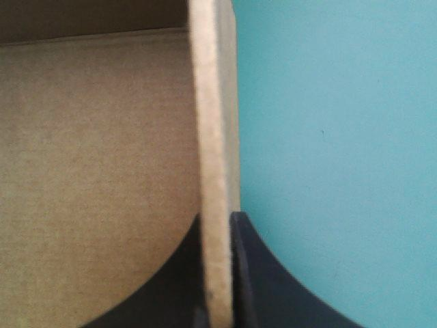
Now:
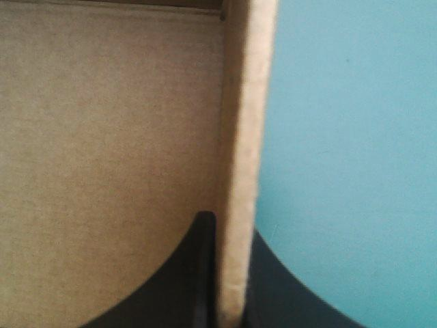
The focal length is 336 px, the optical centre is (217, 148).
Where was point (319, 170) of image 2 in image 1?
[293, 196]
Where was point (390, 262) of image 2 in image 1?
[339, 263]
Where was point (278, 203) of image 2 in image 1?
[264, 213]
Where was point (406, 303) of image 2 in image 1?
[351, 296]
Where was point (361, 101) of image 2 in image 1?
[324, 156]
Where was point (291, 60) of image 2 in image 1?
[281, 129]
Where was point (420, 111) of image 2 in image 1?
[364, 165]
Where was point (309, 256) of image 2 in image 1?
[281, 251]
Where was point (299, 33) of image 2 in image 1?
[287, 114]
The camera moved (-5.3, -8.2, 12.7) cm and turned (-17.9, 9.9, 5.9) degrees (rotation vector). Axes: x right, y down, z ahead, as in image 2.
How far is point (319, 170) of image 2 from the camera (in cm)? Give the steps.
Match in image 1: (293, 196)
Lens distortion: small
Corrected for the turn = (293, 196) rotated by (17.9, -9.9, -5.9) degrees = (233, 85)
Shift in x = 233 − 319 = -86 px
Pixels from centre = 233 − 217 = 16 px
Depth = (focal length × move right − pixels from centre × move ahead) ÷ shift = (336 × (-5.3) − 16 × 12.7) ÷ (-86) = (-1780.8 − 203.2) ÷ (-86) = -1984 ÷ (-86) = 23.1 cm
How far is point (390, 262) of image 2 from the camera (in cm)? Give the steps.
Match in image 1: (339, 263)
Lens distortion: small
Corrected for the turn = (339, 263) rotated by (17.9, -9.9, -5.9) degrees = (277, 142)
Shift in y = 142 − 262 = -120 px
Pixels from centre = 142 − 148 = -6 px
Depth = (focal length × move down − pixels from centre × move ahead) ÷ shift = (336 × (-8.2) − (-6) × 12.7) ÷ (-120) = (-2755.2 − (-76.2)) ÷ (-120) = -2679 ÷ (-120) = 22.3 cm
